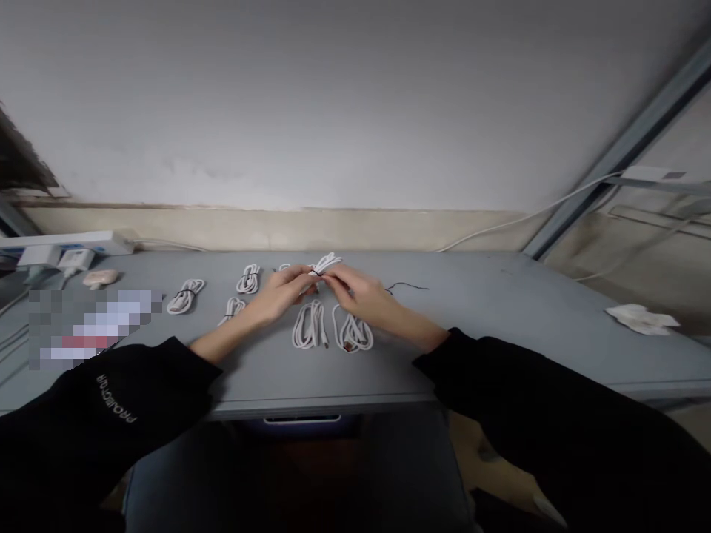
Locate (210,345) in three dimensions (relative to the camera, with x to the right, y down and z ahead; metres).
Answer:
(-0.142, 0.103, 0.208)

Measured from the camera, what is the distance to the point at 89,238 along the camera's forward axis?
1.201 feet

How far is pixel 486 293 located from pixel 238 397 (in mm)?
436

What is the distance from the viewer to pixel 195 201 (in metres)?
0.42

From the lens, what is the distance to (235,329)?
0.733 ft

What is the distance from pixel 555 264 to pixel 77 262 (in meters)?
1.08

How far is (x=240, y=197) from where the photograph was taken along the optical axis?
439mm

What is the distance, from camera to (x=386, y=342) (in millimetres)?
325

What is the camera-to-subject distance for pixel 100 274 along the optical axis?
336 millimetres

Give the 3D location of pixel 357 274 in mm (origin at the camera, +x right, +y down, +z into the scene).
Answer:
(1, 13, 272)

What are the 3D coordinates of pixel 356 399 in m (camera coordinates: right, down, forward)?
(0.000, 0.176, 0.237)

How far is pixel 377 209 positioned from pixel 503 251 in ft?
1.22

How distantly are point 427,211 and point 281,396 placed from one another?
516 millimetres

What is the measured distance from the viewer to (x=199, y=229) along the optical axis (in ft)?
1.49

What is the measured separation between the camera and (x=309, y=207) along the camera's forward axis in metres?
0.48

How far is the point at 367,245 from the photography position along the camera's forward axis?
22.63 inches
